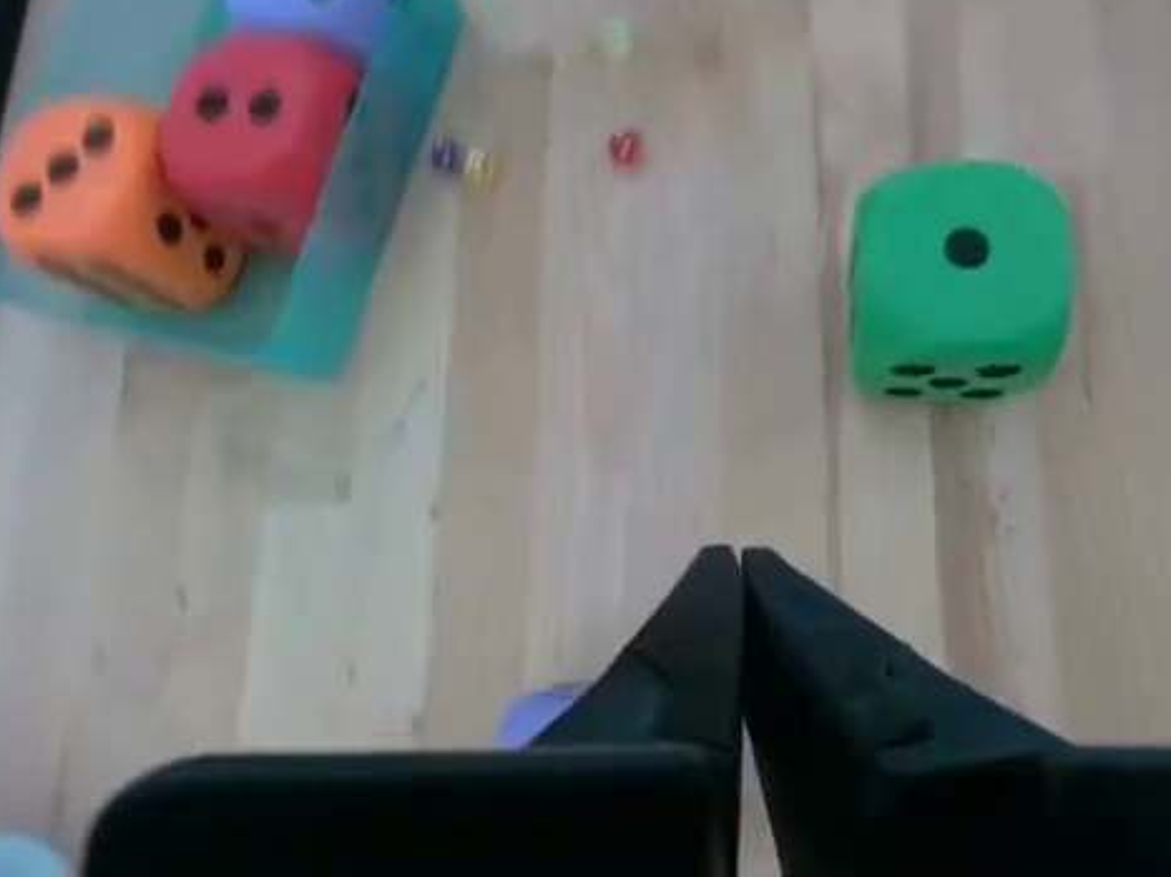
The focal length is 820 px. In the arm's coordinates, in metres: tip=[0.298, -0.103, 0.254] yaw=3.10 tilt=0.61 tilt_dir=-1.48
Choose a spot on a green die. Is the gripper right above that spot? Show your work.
Green die: at (963, 272)
Where the gripper would land: (738, 625)
Error right in the image ≈ 0.088 m
Error up in the image ≈ 0.127 m
Image right, in the arm's axes = (cos(yaw), sin(yaw)) = (cos(3.10), sin(3.10)) = (-0.999, 0.042)
Image up, in the arm's axes = (-sin(yaw), cos(yaw)) = (-0.042, -0.999)
Move = error right × image right + error up × image up = 0.088 × (-0.999, 0.042) + 0.127 × (-0.042, -0.999) = (-0.093, -0.123) m
Goal = tip + move = (0.298, -0.103) + (-0.093, -0.123) = (0.205, -0.226) m
Distance to move = √((-0.093)² + (-0.123)²) = 0.154 m
Lined up (within 0.02 m)? 0.154 ≥ 0.02, so no
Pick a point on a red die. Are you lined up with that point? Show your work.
Red die: at (265, 94)
Where the gripper would land: (738, 625)
Error right in the image ≈ -0.207 m
Error up in the image ≈ 0.232 m
Image right, in the arm's axes = (cos(yaw), sin(yaw)) = (cos(3.10), sin(3.10)) = (-0.999, 0.042)
Image up, in the arm's axes = (-sin(yaw), cos(yaw)) = (-0.042, -0.999)
Move = error right × image right + error up × image up = -0.207 × (-0.999, 0.042) + 0.232 × (-0.042, -0.999) = (0.197, -0.240) m
Goal = tip + move = (0.298, -0.103) + (0.197, -0.240) = (0.495, -0.343) m
Distance to move = √(0.197² + (-0.240)²) = 0.310 m
Lined up (within 0.02 m)? 0.310 ≥ 0.02, so no
